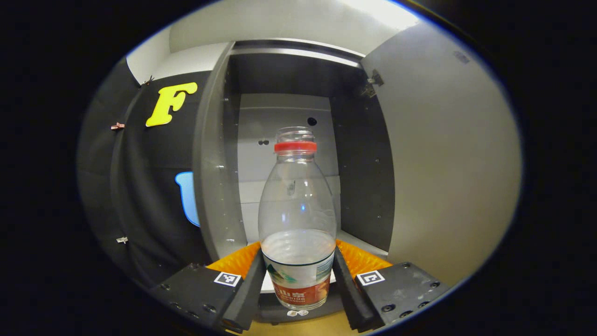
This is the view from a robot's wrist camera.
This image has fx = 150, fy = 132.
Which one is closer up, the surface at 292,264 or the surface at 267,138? surface at 292,264
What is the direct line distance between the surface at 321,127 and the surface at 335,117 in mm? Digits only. 72
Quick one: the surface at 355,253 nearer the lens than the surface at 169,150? Yep
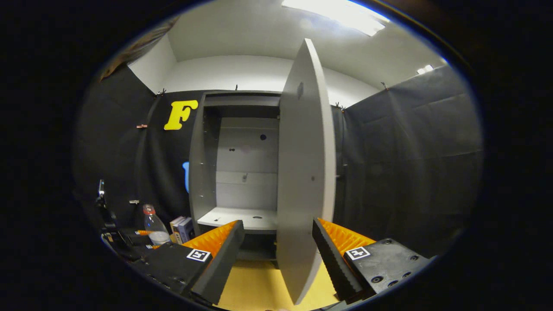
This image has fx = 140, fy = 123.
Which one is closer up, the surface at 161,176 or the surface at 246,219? surface at 246,219
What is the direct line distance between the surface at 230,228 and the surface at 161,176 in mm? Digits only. 999
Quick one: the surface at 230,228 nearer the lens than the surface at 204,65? Yep
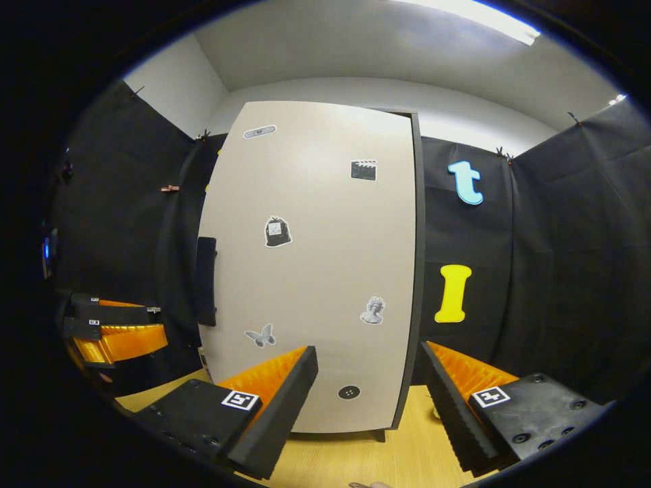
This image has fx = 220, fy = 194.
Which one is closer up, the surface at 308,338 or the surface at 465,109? surface at 308,338
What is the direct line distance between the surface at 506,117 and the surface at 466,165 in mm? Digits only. 924
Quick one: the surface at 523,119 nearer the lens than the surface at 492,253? Nope
